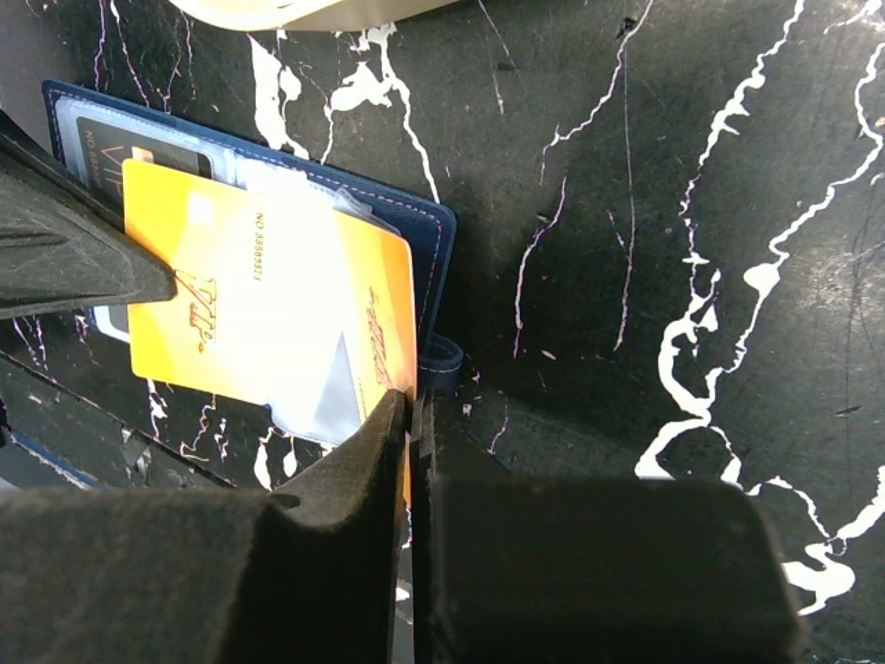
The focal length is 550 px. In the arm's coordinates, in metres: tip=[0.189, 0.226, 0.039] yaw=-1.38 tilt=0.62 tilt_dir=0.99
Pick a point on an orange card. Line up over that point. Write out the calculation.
Orange card: at (235, 320)
Where the gripper would land: (440, 370)
Error right in the image ~ -0.081 m
Error up in the image ~ -0.001 m
Image right, in the arm's axes = (cos(yaw), sin(yaw)) = (cos(-1.38), sin(-1.38)) = (0.190, -0.982)
Image up, in the arm's axes = (-sin(yaw), cos(yaw)) = (0.982, 0.190)
Move = error right * image right + error up * image up = -0.081 * (0.190, -0.982) + (-0.001) * (0.982, 0.190) = (-0.016, 0.079) m
Goal = tip + move = (0.189, 0.226) + (-0.016, 0.079) = (0.173, 0.305) m
Distance to move = sqrt((-0.016)**2 + 0.079**2) = 0.081 m
Lined up already (within 0.02 m)? 0.081 >= 0.02, so no
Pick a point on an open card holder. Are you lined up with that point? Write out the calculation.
Open card holder: at (415, 222)
Where the gripper would land: (440, 370)
Error right in the image ~ -0.011 m
Error up in the image ~ 0.041 m
Image right, in the arm's axes = (cos(yaw), sin(yaw)) = (cos(-1.38), sin(-1.38)) = (0.190, -0.982)
Image up, in the arm's axes = (-sin(yaw), cos(yaw)) = (0.982, 0.190)
Move = error right * image right + error up * image up = -0.011 * (0.190, -0.982) + 0.041 * (0.982, 0.190) = (0.038, 0.019) m
Goal = tip + move = (0.189, 0.226) + (0.038, 0.019) = (0.227, 0.245) m
Distance to move = sqrt(0.038**2 + 0.019**2) = 0.042 m
Lined up (within 0.02 m)? 0.042 >= 0.02, so no
